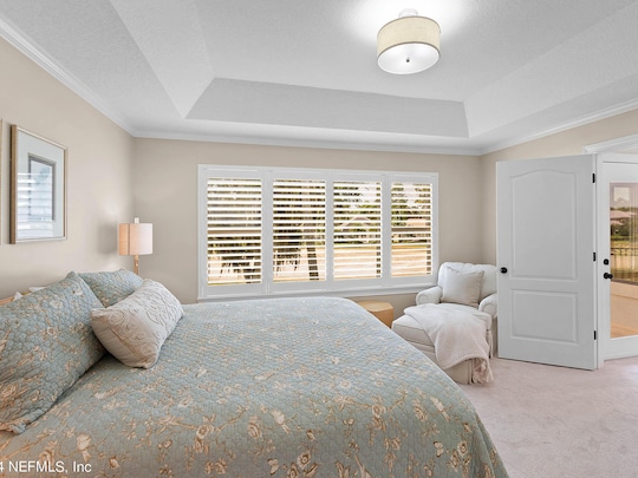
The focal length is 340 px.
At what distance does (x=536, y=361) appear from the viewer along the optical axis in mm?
3354

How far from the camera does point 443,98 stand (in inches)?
142

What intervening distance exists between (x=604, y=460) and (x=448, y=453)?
4.84 ft

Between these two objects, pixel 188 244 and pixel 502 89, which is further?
pixel 188 244

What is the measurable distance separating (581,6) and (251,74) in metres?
2.47

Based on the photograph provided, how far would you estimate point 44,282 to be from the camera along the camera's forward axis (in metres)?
2.28

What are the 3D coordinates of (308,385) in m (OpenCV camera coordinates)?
(-0.04, 0.58, 1.36)

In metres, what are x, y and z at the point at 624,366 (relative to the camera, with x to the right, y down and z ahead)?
(3.00, 1.25, 3.19)

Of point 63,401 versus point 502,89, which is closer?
point 63,401

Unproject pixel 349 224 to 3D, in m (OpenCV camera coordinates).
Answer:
(0.39, -0.18, 4.33)

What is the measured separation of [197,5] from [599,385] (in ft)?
13.8

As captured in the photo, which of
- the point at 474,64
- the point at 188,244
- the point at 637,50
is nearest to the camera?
the point at 637,50

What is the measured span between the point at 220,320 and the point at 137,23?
1831mm

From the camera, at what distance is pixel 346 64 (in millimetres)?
2859

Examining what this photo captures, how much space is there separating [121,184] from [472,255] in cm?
432

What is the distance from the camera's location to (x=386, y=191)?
441 cm

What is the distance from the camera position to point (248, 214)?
4072mm

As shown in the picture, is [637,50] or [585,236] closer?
[637,50]

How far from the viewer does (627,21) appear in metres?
2.12

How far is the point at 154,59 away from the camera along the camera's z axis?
2400 mm

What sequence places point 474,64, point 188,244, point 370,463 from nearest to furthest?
1. point 370,463
2. point 474,64
3. point 188,244

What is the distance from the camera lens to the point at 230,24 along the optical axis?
233 centimetres

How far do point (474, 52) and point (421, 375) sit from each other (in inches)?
97.9
